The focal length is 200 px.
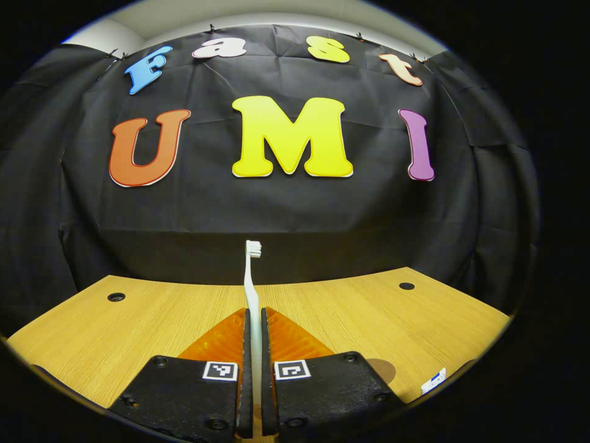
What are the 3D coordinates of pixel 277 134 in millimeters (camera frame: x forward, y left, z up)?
(534, 41, 294)

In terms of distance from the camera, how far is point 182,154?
482mm

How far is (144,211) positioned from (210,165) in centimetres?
25.0

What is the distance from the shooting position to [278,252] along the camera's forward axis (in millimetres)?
547

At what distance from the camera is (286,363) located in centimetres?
7.0

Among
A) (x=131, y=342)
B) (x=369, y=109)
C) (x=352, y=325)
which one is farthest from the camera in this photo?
(x=369, y=109)

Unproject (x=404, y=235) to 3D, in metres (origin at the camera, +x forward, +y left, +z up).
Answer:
(0.641, -0.407, -0.054)

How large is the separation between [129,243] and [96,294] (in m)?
0.221

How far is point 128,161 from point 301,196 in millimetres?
565

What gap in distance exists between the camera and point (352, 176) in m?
0.587

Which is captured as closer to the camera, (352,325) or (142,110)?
(352,325)

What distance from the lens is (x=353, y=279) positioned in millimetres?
608

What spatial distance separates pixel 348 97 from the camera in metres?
0.589

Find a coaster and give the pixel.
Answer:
[380,370]

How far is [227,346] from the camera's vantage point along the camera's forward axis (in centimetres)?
8.6

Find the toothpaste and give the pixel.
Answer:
[434,381]

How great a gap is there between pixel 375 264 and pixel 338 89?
73.8 centimetres

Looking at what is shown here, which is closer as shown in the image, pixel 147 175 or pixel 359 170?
pixel 147 175

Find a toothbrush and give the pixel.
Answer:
(252, 289)

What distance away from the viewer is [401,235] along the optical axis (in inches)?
25.11

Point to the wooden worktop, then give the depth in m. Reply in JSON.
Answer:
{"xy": [142, 326], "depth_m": 0.255}
